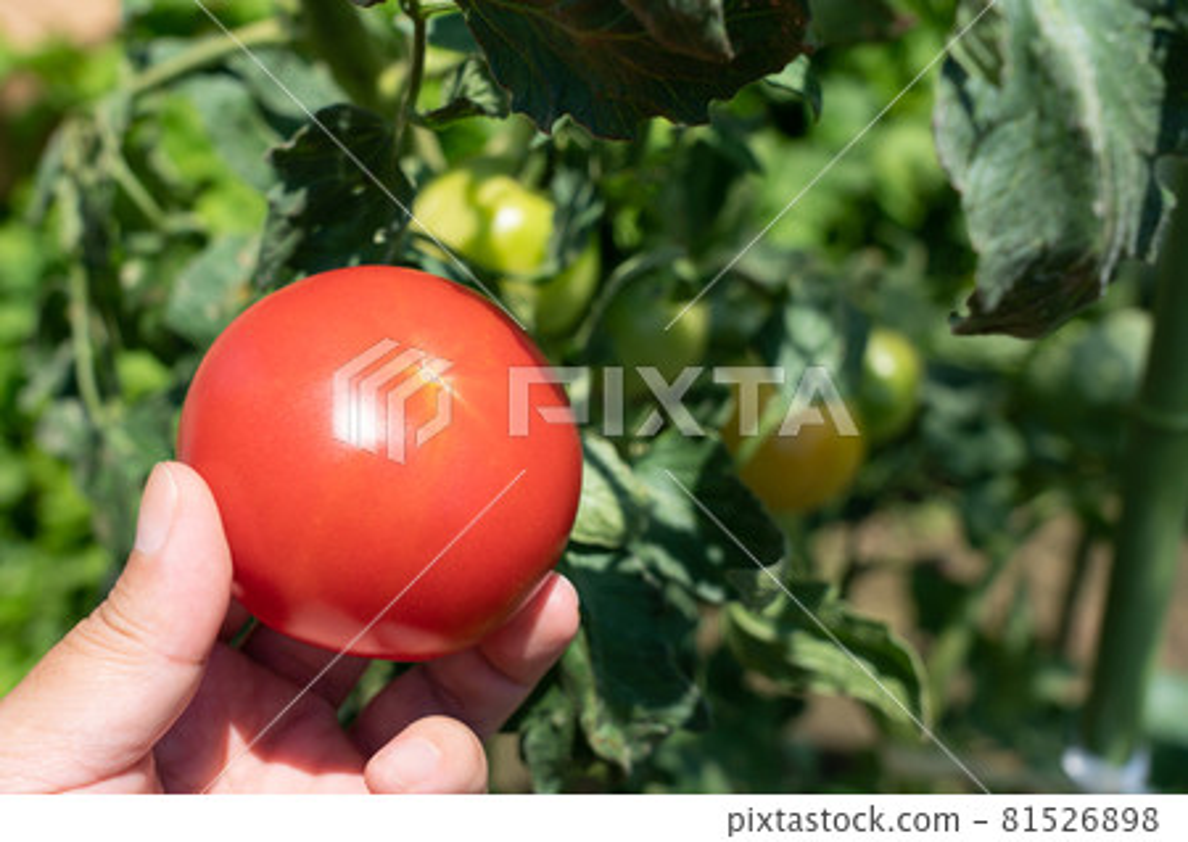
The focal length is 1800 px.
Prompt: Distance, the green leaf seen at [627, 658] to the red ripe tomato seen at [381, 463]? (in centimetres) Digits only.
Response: 9.5

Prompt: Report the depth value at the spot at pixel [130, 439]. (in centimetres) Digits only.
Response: 49.1

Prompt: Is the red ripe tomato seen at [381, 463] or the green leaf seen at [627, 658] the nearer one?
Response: red ripe tomato

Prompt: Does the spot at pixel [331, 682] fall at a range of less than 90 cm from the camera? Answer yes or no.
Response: yes

